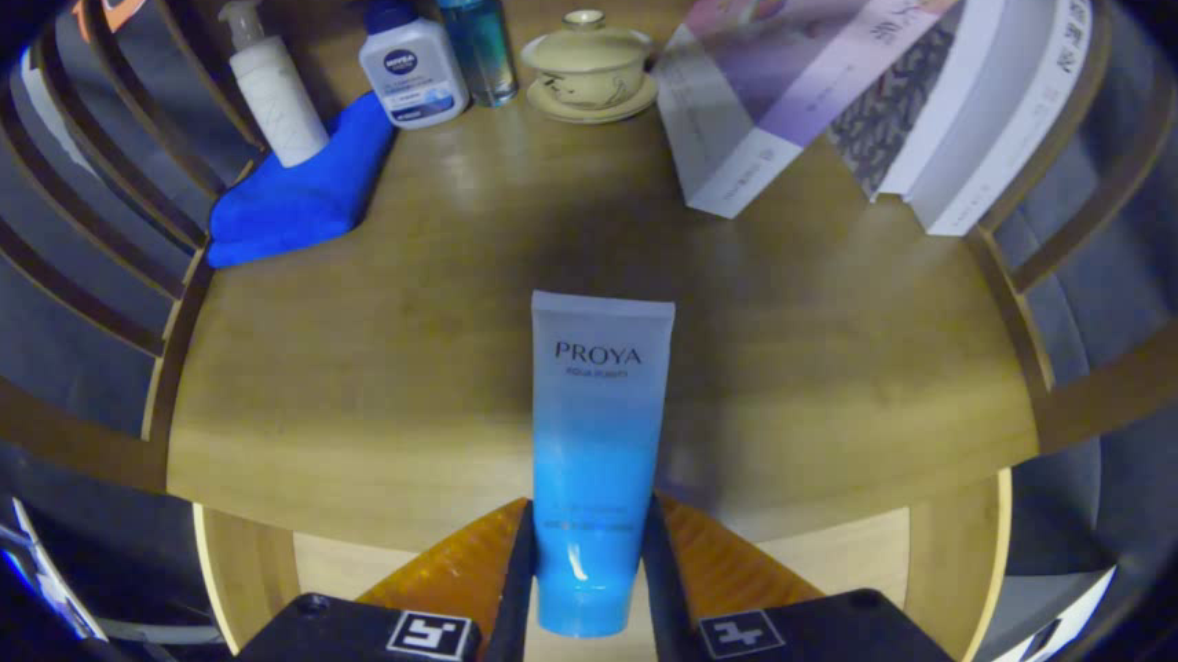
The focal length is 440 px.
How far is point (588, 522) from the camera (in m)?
0.11
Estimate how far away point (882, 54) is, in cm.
10.9
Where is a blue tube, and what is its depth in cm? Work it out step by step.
Position in the image: (593, 450)
Opposite edges: (533, 461), (654, 474)
Span in the image = √((654 - 533)² + (474 - 461)²) = 122 px
Physical span ≈ 3.3 cm
Distance from the camera = focal length × physical span / span in the image = 440 × 3.3 / 122 = 11.9 cm
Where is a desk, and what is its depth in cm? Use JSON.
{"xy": [804, 348], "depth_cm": 18.4}
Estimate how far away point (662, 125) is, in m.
0.26
